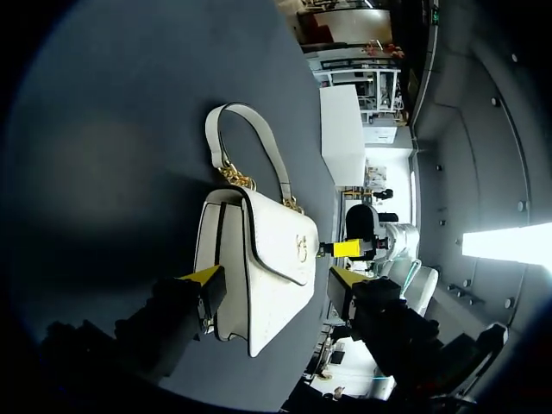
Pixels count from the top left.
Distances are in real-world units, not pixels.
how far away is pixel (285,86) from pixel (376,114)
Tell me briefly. 14.7 feet or so.
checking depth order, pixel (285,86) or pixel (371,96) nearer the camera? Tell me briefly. Pixel (285,86) is closer.
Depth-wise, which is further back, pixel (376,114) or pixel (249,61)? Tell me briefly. It would be pixel (376,114).
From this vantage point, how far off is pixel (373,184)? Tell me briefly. I'd say 15.6 feet.
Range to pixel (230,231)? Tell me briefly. Estimated at 0.4 feet.
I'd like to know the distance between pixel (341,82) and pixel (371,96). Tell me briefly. Around 2.7 feet, point to point.
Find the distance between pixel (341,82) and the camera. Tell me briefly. Maybe 8.1 feet.
